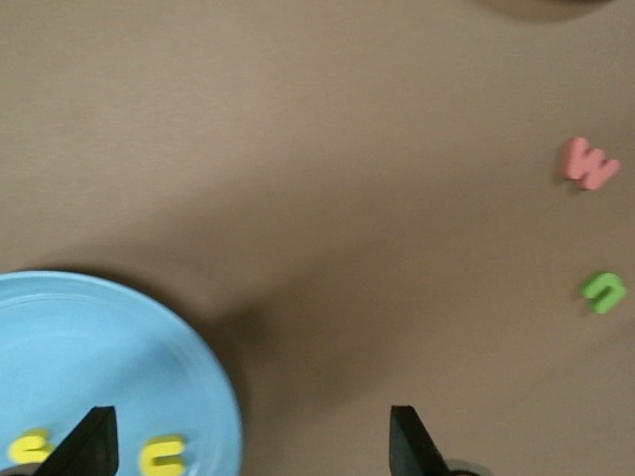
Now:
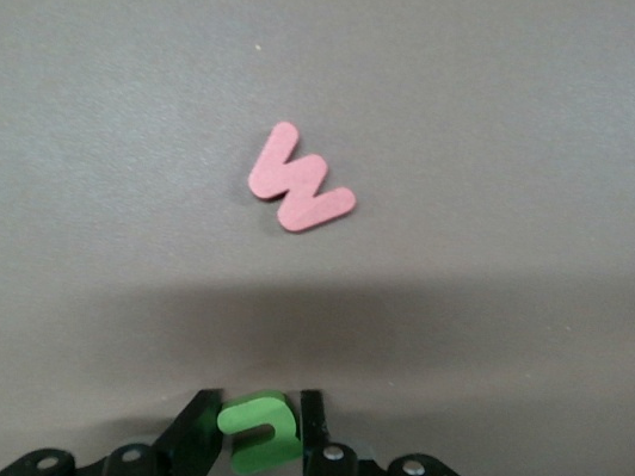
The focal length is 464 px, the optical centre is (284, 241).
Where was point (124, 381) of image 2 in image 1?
[527, 291]
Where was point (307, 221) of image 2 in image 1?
[599, 182]
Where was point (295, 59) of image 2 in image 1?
[567, 101]
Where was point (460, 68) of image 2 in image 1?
out of view
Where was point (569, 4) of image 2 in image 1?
out of view
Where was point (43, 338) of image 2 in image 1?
[486, 286]
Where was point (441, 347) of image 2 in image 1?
out of view
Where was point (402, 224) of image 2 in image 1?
out of view
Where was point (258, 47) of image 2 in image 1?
[549, 102]
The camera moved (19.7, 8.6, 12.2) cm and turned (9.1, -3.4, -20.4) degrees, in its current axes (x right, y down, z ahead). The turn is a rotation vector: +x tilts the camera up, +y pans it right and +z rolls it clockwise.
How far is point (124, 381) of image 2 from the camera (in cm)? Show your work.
Match in image 1: (527, 291)
Lens distortion: small
Corrected for the turn = (527, 291) rotated by (-9.1, 3.4, 20.4) degrees = (526, 464)
Shift in x = 526 − 124 = 402 px
Pixels from centre = 526 − 284 = 242 px
Depth = (focal length × move right − pixels from centre × move ahead) / shift = (464 × 19.7 − 242 × 12.2) / 402 = (9140.8 − 2952.4) / 402 = 6188.4 / 402 = 15.4 cm
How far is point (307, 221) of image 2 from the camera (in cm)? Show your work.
Match in image 1: (599, 182)
Lens distortion: small
Corrected for the turn = (599, 182) rotated by (-9.1, 3.4, 20.4) degrees = (632, 378)
Shift in x = 632 − 307 = 325 px
Pixels from centre = 632 − 284 = 348 px
Depth = (focal length × move right − pixels from centre × move ahead) / shift = (464 × 19.7 − 348 × 12.2) / 325 = (9140.8 − 4245.6) / 325 = 4895.2 / 325 = 15.1 cm
